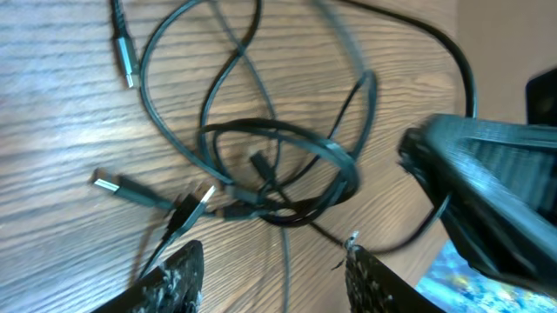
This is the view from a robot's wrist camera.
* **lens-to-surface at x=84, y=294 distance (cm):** 16.8
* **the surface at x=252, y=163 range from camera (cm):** 25.0
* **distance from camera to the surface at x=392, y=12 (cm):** 41.3
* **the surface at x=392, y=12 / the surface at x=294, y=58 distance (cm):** 23.5
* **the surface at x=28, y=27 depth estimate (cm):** 14.1
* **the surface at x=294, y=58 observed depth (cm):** 27.6
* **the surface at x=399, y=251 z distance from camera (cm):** 51.0
